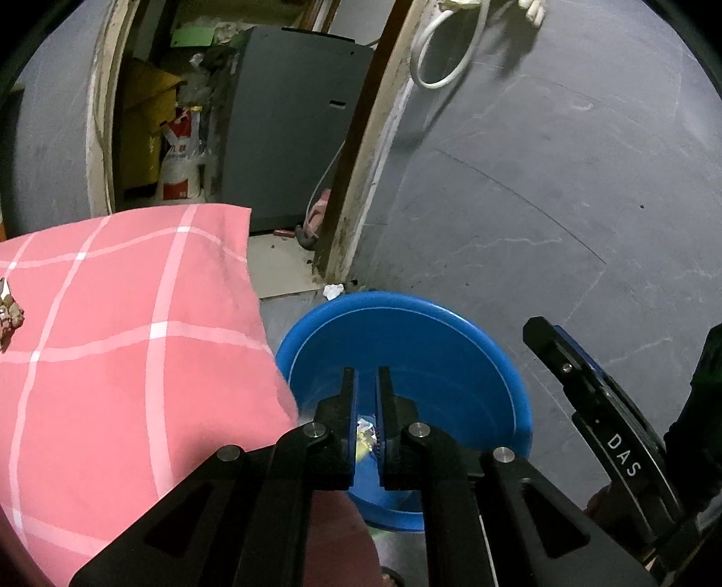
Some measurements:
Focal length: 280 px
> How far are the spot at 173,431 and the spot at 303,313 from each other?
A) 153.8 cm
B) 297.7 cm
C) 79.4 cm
C) 79.4 cm
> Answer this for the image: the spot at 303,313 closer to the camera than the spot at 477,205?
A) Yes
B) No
B) No
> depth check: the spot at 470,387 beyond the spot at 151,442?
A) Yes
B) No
A) Yes
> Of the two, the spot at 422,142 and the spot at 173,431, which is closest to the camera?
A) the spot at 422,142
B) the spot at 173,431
B) the spot at 173,431
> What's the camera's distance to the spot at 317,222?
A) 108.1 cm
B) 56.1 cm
A) 108.1 cm
